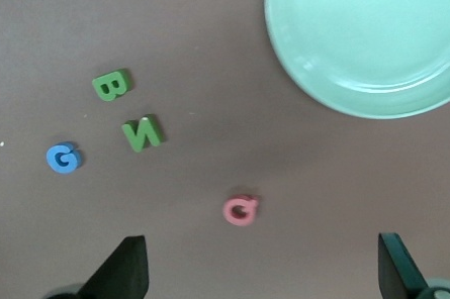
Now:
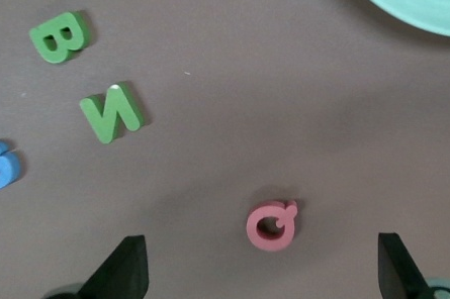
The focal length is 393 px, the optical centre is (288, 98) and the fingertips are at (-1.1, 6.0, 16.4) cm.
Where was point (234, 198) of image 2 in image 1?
[217, 191]
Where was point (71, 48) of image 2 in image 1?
[118, 93]
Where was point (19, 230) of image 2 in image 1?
[79, 198]
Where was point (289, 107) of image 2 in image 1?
[255, 141]
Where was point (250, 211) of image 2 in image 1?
[227, 200]
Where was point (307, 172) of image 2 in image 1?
[265, 180]
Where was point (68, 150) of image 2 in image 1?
[112, 153]
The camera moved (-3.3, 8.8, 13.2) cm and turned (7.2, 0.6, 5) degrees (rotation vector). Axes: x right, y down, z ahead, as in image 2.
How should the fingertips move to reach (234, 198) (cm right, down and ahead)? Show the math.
In image 1: (217, 191)
Lens distortion: small
Without the rotation = (217, 191) rotated by (-7.2, -0.6, -5) degrees = (221, 252)
Disparity in y = 252 - 198 = 54 px
Pixels from centre = 252 - 98 = 154 px
Depth = (focal length × move down - pixels from centre × move ahead) / disparity = (393 × 8.8 - 154 × 13.2) / 54 = (3458.4 - 2032.8) / 54 = 1425.6 / 54 = 26.4 cm
Right of the camera = (x - centre x) × depth / focal length = (234 - 288) × 26.4 / 393 = -3.6 cm
Down from the camera = (y - centre y) × depth / focal length = (198 - 98) × 26.4 / 393 = 6.7 cm
Offset = (right, down, depth) - fingertips = (-3.6, 6.7, 26.4) - (-1.1, 6.0, 16.4) = (-2.5, 0.7, 10.0) cm
Is that point where the fingertips would close? no
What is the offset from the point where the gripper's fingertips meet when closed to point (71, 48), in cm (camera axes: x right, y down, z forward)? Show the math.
In image 1: (118, 93)
Lens distortion: small
Without the rotation = (118, 93) rotated by (-7.2, -0.6, -5) degrees = (114, 158)
Disparity in y = 158 - 48 = 110 px
Pixels from centre = 158 - 98 = 60 px
Depth = (focal length × move down - pixels from centre × move ahead) / disparity = (393 × 8.8 - 60 × 13.2) / 110 = (3458.4 - 792) / 110 = 2666.4 / 110 = 24.2 cm
Right of the camera ≈ -13.5 cm
Down from the camera ≈ -3.1 cm
Offset = (right, down, depth) - fingertips = (-13.5, -3.1, 24.2) - (-1.1, 6.0, 16.4) = (-12.4, -9.1, 7.8) cm
Is that point where the fingertips would close? no
